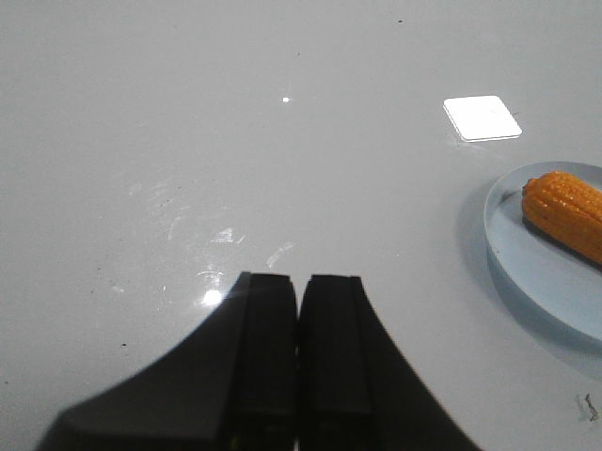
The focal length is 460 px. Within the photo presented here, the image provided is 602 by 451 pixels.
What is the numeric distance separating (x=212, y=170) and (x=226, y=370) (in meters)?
0.38

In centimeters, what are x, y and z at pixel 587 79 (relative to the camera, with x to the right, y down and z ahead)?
(34.5, -15.2, 56.2)

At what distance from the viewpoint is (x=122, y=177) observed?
1.408ft

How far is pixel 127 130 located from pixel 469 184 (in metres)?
0.34

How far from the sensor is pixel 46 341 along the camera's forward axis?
1.054 ft

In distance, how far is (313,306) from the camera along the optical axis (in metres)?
0.10

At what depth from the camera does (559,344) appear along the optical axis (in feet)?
1.09

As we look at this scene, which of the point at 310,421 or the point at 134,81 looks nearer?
the point at 310,421

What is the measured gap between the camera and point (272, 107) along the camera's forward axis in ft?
1.66

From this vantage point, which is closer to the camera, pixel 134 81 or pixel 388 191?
pixel 388 191

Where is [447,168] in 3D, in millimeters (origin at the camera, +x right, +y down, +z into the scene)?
(142, -35, 451)

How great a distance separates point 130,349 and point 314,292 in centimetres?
25.8

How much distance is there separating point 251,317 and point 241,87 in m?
0.47

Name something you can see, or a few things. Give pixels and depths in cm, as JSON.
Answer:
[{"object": "plate", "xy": [536, 272], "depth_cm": 37.2}, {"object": "corn", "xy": [566, 212], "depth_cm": 37.3}]

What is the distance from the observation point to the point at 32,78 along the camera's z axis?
528 millimetres

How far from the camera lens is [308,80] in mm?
543

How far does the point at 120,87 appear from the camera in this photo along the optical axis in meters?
0.52

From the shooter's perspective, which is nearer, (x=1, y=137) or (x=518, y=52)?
(x=1, y=137)
